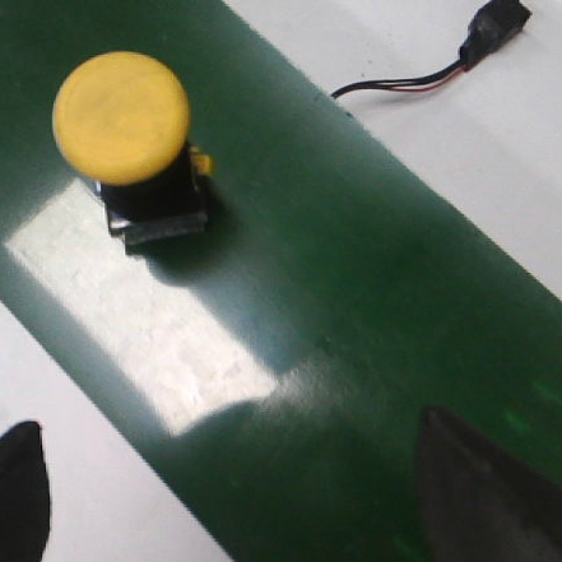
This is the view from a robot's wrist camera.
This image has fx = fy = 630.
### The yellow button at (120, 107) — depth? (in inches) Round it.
6in

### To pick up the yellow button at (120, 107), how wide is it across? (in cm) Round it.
3cm

